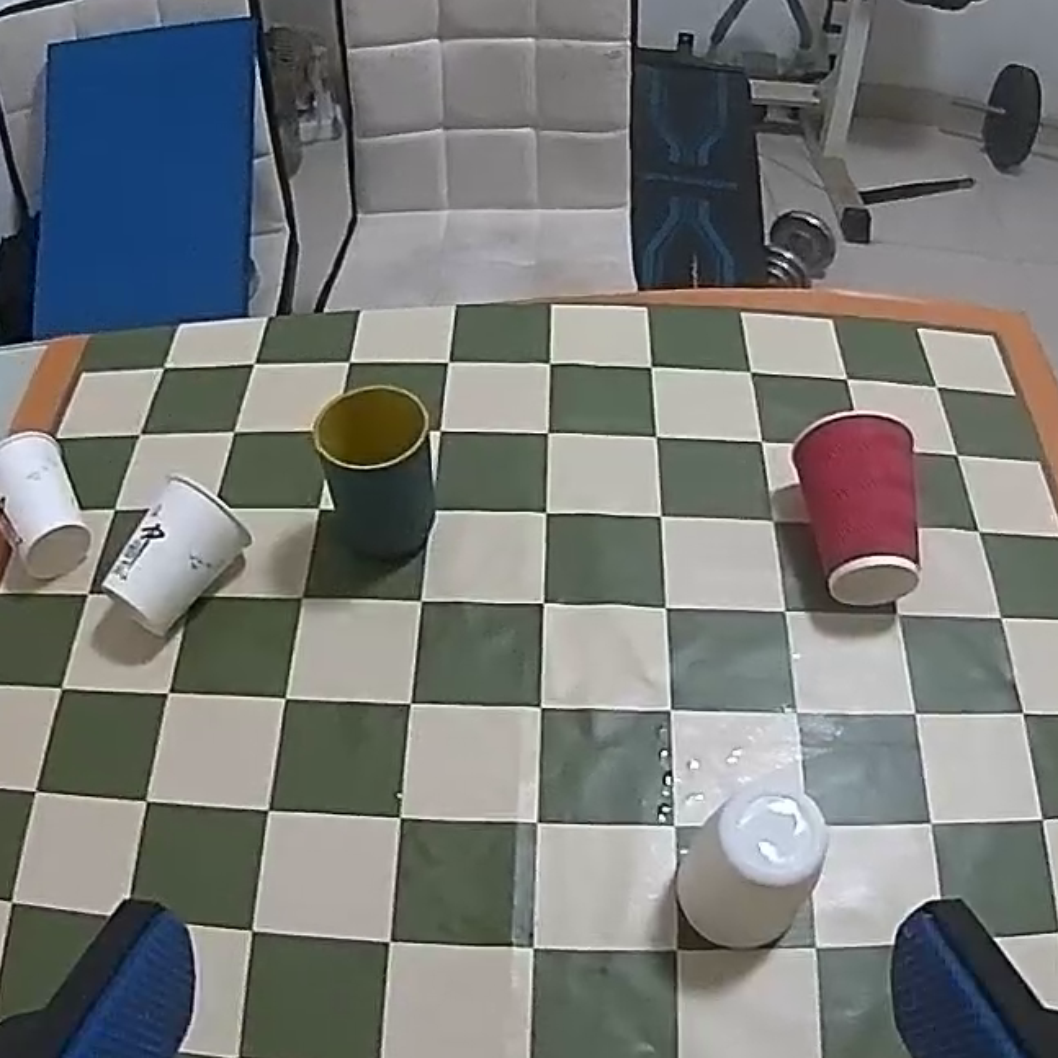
Query: Farther one, the white cup at column 751, row 869 or the green-and-cream checkered table at column 365, row 829?
Result: Farther: the green-and-cream checkered table
Query: From this vantage point, how far off is the red ribbed cup at column 857, row 506? No need to be exact.
Result: That's 0.61 meters.
Query: So how far is the red ribbed cup at column 857, row 506 from the green-and-cream checkered table at column 365, row 829? No need to be exact.
Result: Looks like 0.36 meters.
Query: How wide should I open the fingers to get around the dark green cup at column 375, row 470? No need to be exact.
Result: 0.07 meters or so.
Query: How long is the dark green cup at column 375, row 470 at its longest point? No need to be exact.
Result: It comes to about 0.12 meters.
Query: Looking at this picture, how long is the red ribbed cup at column 857, row 506? No need to be exact.
Result: Approximately 0.13 meters.
